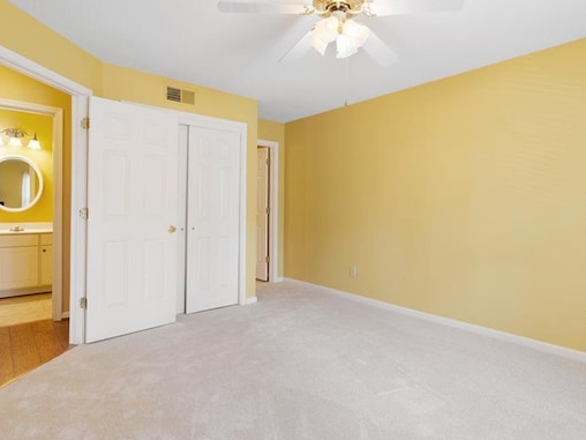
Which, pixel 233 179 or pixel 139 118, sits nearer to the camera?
pixel 139 118

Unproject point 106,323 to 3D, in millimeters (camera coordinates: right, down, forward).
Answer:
(-1625, 907, 3183)

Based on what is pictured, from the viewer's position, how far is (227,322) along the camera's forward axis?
11.9 ft

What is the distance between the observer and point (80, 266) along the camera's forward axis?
10.4ft

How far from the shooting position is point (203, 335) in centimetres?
326

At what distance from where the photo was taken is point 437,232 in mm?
3568

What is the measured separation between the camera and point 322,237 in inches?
194

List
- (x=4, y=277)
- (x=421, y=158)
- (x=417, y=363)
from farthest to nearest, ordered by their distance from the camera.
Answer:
(x=4, y=277), (x=421, y=158), (x=417, y=363)

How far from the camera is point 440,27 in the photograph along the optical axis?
2.43 metres

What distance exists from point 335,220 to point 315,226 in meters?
0.41

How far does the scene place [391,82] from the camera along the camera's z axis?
362 cm

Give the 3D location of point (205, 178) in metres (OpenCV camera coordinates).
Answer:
(-0.98, -0.48, 4.04)

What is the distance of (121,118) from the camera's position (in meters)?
3.22

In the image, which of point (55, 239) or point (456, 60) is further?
point (55, 239)

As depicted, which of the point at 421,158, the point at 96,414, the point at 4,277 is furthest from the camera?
the point at 4,277

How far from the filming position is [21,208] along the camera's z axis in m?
5.04

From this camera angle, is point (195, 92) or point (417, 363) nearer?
point (417, 363)

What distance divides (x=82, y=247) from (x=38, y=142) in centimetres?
287

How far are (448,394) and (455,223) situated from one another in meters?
1.77

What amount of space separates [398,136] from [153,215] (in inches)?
108

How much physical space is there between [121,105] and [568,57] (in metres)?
3.77

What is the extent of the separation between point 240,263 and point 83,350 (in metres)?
1.80

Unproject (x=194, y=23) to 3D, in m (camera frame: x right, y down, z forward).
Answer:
(-0.70, -1.41, 2.53)
